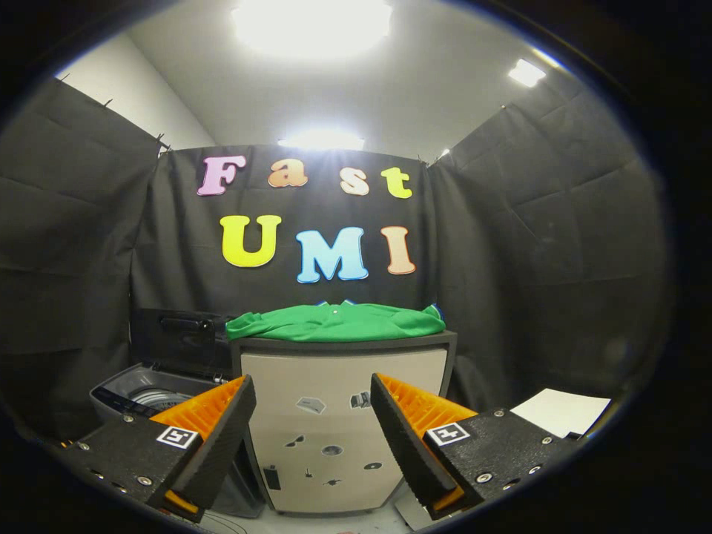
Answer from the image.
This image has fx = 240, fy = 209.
How much more distant from the viewpoint is point x=173, y=227 than point x=368, y=378? (Unit: m) A rough figure will do.

0.6 metres

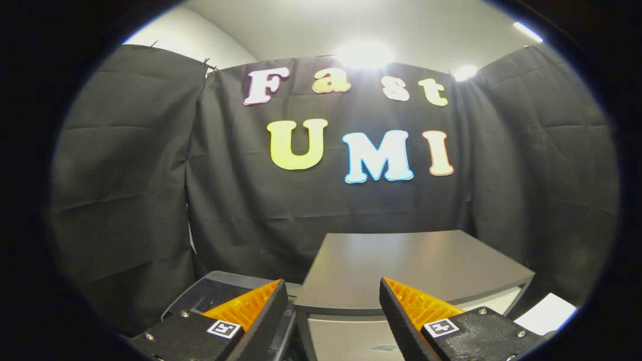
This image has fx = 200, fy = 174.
How much more distant from the viewpoint is point x=337, y=206 than point x=397, y=243? (Unit: m) A rough figure will do.

0.6 metres

